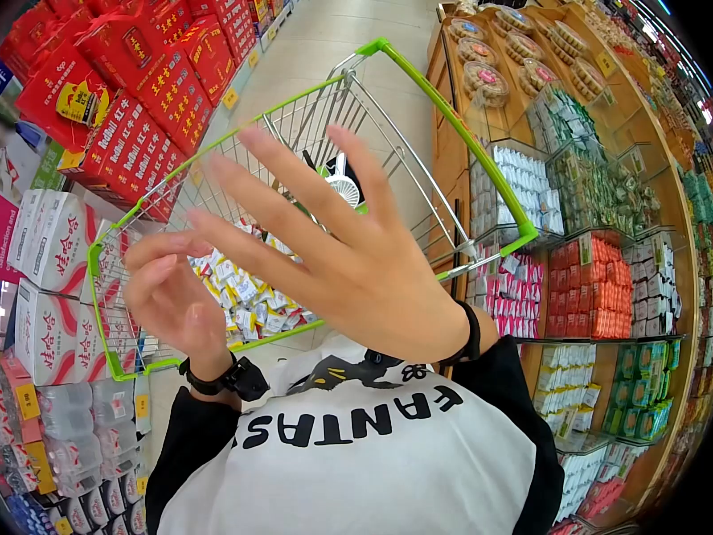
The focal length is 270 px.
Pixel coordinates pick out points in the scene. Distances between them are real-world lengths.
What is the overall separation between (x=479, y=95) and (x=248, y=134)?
83.7 cm

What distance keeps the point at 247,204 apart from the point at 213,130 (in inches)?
66.47

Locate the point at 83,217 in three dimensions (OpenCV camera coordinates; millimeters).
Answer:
(-1026, -177, 629)

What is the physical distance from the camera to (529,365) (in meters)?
0.684

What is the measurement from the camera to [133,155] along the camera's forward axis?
0.806 m

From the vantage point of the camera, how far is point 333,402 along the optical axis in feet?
0.804

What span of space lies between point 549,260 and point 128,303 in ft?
3.113

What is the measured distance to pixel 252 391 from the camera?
9.71 inches

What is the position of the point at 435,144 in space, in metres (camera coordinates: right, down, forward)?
(0.467, -0.692, 1.403)

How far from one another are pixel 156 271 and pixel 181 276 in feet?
0.243

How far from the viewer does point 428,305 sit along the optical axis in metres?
0.147

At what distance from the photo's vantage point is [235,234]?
0.389 feet

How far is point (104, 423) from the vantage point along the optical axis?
73.5 cm

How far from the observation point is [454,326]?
161 millimetres

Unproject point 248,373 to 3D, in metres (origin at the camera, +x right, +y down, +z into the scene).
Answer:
(-0.110, 0.112, 0.254)

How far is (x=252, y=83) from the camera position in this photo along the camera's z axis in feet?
5.725

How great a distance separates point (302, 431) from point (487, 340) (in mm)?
215
